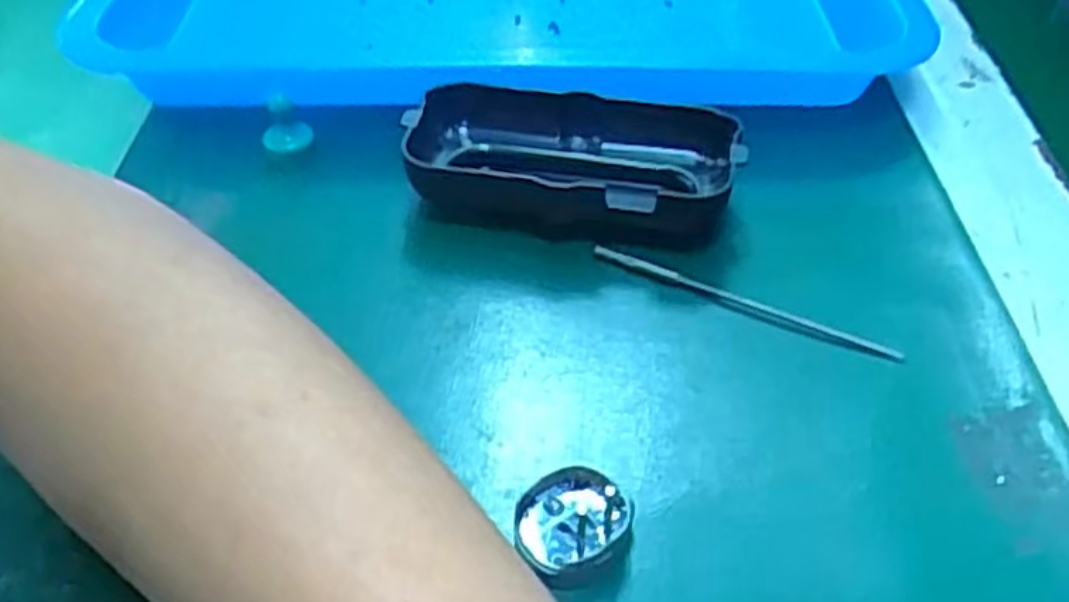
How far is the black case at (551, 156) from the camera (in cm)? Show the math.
Edges: (400, 149), (734, 181)
True span ≈ 11.5 cm
Span in the image = √((734 − 400)² + (181 − 149)²) = 336 px
Focal length ≈ 940 px
Depth = focal length × true span ÷ span in the image = 940 × 11.5 ÷ 336 = 32.2 cm
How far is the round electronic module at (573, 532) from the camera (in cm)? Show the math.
Edges: (514, 524), (633, 524)
True span ≈ 2.9 cm
Span in the image = 633 − 514 = 119 px
Depth = focal length × true span ÷ span in the image = 940 × 2.9 ÷ 119 = 22.9 cm
